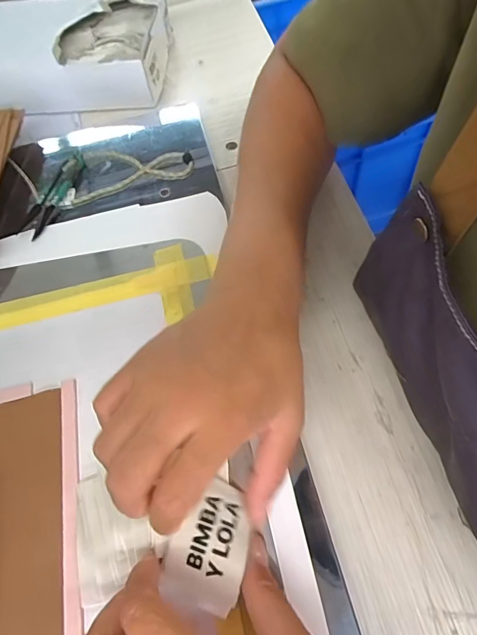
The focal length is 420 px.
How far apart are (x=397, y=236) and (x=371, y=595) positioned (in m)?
0.202

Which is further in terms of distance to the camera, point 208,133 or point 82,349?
point 208,133

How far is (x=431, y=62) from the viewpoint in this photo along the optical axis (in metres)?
0.235

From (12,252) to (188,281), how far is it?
164mm

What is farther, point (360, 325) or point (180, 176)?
point (180, 176)

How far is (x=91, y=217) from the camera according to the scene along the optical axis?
14.83 inches

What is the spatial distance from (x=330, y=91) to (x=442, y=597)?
1.045ft

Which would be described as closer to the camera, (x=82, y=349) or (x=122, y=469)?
(x=122, y=469)

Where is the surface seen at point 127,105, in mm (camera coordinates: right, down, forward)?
(-125, -237, 467)

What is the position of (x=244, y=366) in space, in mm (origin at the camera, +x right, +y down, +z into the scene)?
(3, 25, 217)

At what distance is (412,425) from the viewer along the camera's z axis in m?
0.278

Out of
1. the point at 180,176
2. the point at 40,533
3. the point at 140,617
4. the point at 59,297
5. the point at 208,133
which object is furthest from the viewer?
the point at 208,133

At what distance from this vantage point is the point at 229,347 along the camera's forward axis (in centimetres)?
21.9

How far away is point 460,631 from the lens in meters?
0.225

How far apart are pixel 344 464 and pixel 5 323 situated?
0.902 ft

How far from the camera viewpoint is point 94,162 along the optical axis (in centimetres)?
41.5

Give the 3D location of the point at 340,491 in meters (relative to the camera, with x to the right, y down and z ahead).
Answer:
(0.065, 0.111, 0.266)

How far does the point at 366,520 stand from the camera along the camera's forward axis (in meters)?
0.257

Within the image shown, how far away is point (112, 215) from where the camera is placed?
14.84 inches

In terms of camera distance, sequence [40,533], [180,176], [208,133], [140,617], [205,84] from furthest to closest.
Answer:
[205,84] > [208,133] > [180,176] > [40,533] > [140,617]

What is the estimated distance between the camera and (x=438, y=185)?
0.644ft

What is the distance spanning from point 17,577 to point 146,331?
0.547ft

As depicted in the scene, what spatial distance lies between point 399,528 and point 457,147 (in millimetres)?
214
